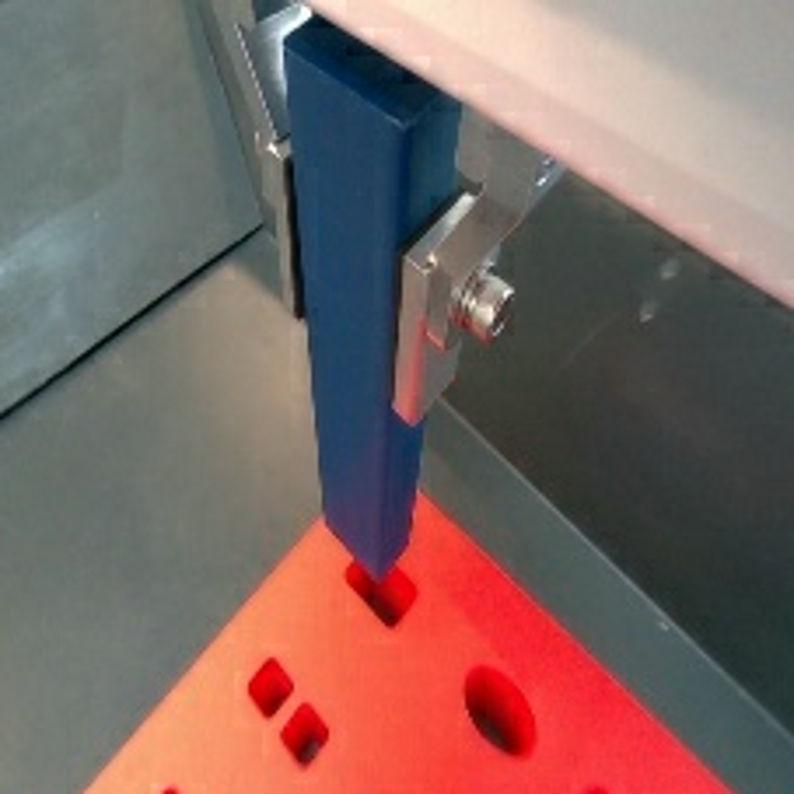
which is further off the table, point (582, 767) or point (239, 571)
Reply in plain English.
The one that's higher is point (582, 767).
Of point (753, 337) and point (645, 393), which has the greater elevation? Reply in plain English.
The one that's higher is point (753, 337).
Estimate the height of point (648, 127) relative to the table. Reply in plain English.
Measured up from the table, point (648, 127) is at 28.4cm.
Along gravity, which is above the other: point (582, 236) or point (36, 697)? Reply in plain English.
Of point (582, 236) and point (36, 697), point (582, 236) is higher.
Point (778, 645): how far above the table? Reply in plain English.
Measured up from the table, point (778, 645) is at 3.0cm.
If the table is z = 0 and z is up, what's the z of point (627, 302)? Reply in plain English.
Relative to the table, the height of point (627, 302) is 11.1cm.
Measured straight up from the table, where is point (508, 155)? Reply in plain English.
Measured up from the table, point (508, 155) is at 26.4cm.
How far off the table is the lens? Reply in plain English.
The camera is 31.9cm above the table.
